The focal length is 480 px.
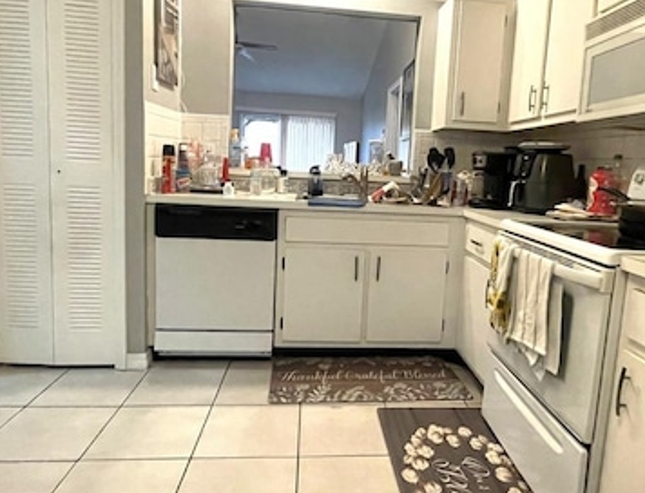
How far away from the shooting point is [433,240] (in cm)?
263

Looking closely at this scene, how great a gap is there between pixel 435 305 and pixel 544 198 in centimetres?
82

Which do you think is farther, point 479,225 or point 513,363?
point 479,225

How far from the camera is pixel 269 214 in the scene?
8.37ft

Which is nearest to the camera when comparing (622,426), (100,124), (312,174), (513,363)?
(622,426)

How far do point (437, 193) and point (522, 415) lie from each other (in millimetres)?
1493

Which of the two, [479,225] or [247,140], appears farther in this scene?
[247,140]

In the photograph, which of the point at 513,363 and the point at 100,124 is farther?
the point at 100,124

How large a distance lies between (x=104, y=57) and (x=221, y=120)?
91 centimetres

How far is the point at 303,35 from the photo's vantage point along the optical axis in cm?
580

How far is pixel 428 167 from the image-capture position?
307 centimetres

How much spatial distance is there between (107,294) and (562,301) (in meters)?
2.07

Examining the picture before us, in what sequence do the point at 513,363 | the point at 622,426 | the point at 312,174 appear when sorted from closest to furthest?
1. the point at 622,426
2. the point at 513,363
3. the point at 312,174

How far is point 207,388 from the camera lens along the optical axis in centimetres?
239

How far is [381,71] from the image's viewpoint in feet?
18.2

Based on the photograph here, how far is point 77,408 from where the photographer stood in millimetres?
2174

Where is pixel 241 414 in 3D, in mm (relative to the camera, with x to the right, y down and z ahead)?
(-340, 720, 2156)

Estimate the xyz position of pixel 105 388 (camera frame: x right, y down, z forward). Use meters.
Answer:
(-1.00, 0.66, 2.36)

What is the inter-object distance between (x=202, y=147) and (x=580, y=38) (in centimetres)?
214

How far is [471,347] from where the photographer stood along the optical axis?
2.50 m

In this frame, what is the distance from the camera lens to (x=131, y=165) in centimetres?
237

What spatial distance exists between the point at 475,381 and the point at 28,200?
2.39 metres

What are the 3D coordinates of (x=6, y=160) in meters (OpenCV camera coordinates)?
(-1.46, -0.41, 2.32)
